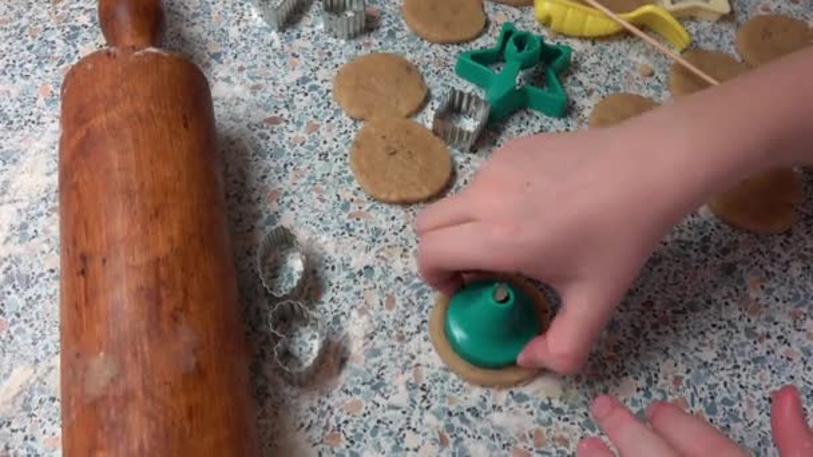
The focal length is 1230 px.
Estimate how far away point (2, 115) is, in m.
0.673
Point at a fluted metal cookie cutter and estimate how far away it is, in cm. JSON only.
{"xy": [297, 341], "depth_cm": 61.1}
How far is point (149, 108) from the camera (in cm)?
59.0
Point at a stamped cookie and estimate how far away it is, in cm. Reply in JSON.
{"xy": [400, 161], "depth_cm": 65.6}
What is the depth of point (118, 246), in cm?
55.4
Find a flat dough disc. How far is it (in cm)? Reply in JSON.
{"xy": [479, 372], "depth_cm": 60.1}
